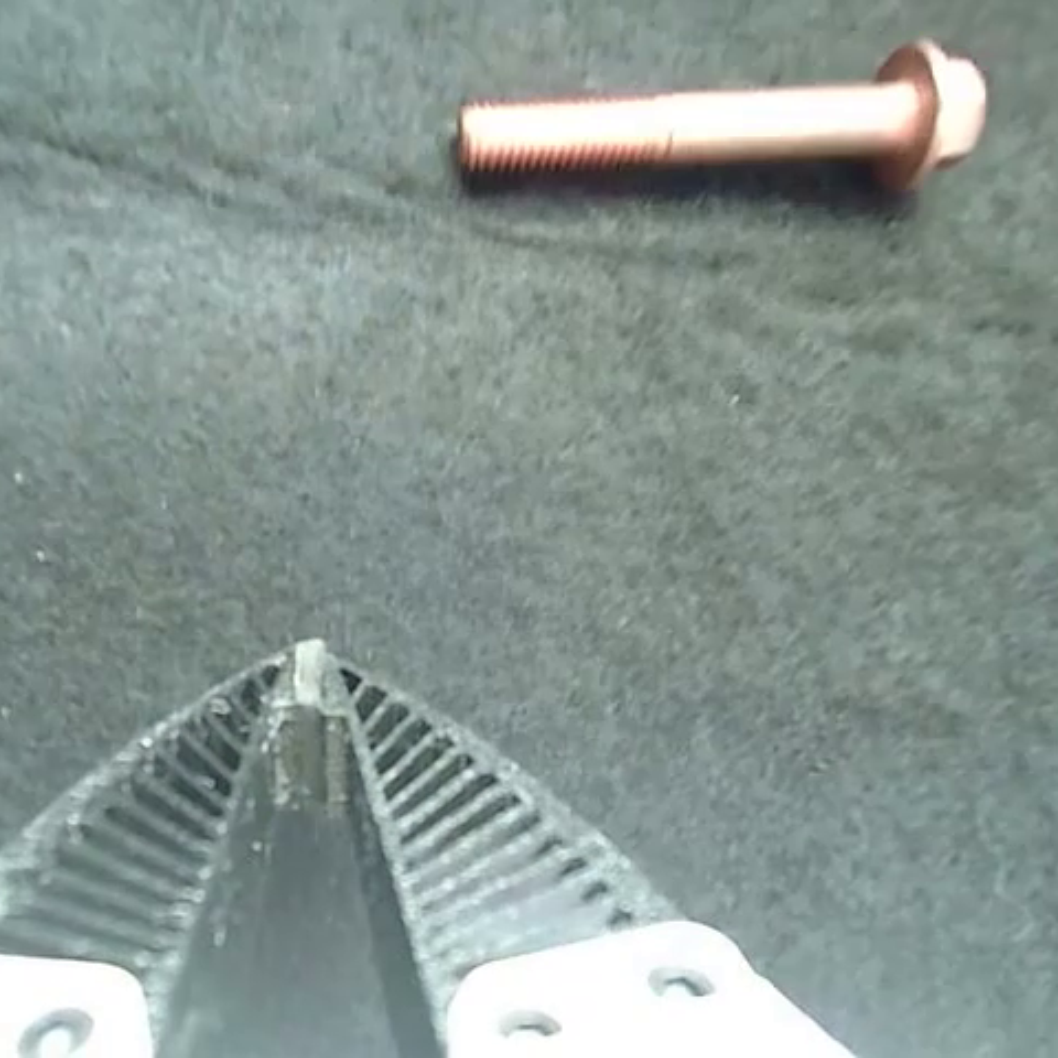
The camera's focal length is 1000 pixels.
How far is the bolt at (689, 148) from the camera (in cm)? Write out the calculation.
Physical size ≈ 8.3 cm
Edges: (460, 180), (987, 107)
Apparent size = √((987 - 460)² + (180 - 107)²) = 532 px
Distance = focal length × physical size / apparent size = 1000 × 8.3 / 532 = 15.6 cm
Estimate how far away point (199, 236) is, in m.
0.15
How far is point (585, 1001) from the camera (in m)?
0.07
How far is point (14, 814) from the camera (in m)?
0.14
